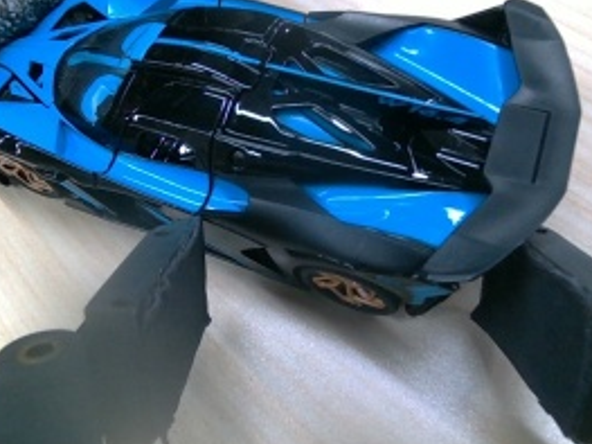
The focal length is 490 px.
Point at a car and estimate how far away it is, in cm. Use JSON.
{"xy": [359, 136], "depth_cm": 8.6}
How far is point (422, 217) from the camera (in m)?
0.08
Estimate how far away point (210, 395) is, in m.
0.10
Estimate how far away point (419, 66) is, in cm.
8.9
